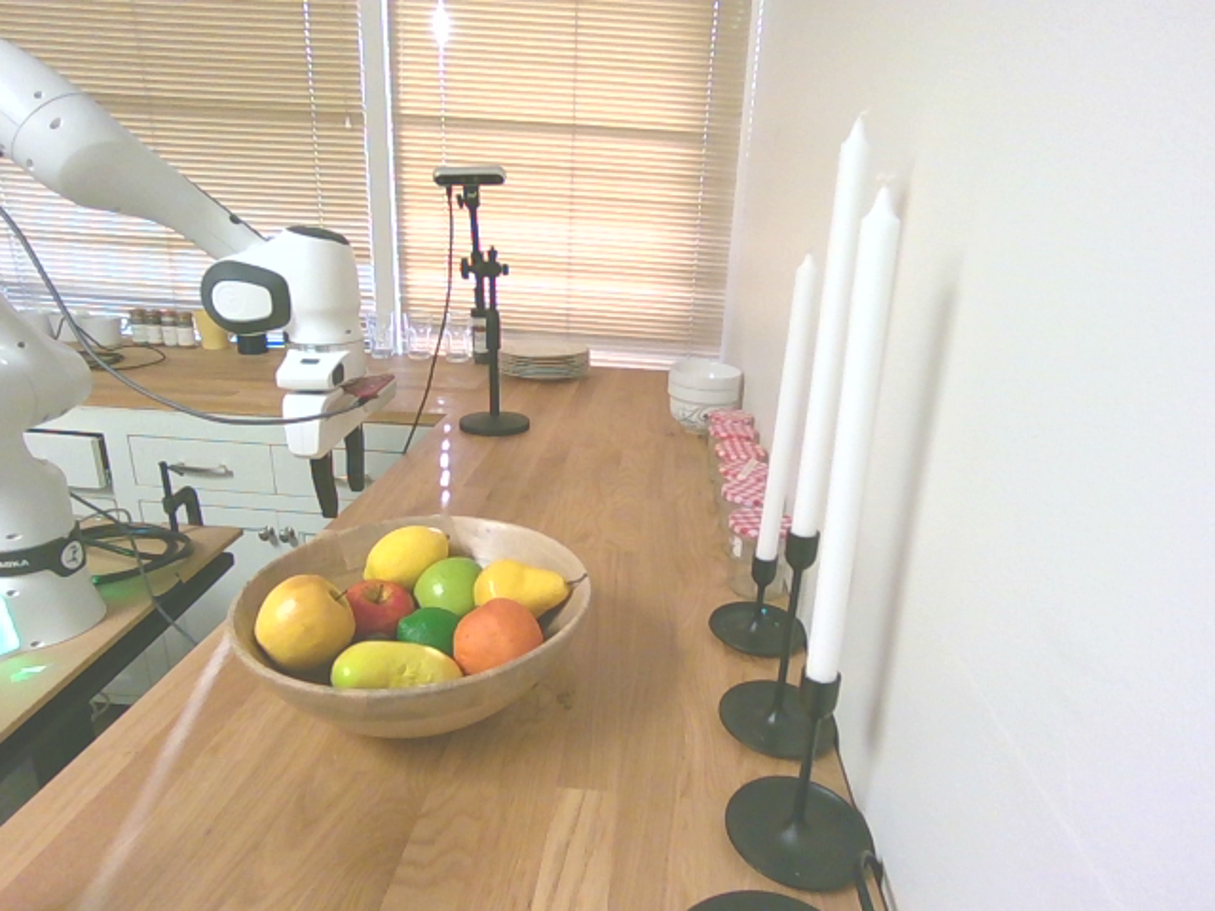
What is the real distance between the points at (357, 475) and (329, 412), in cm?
14.8
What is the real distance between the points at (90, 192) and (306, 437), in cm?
36.0
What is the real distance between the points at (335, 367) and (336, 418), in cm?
7.5
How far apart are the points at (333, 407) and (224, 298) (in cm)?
16.8
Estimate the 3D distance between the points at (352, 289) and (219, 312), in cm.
15.0
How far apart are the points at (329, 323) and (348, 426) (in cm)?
14.0
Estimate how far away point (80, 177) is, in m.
0.815
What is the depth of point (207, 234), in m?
0.942
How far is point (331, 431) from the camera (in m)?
0.901
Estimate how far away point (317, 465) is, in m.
0.913
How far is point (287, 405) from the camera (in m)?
0.853
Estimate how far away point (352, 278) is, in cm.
88.1
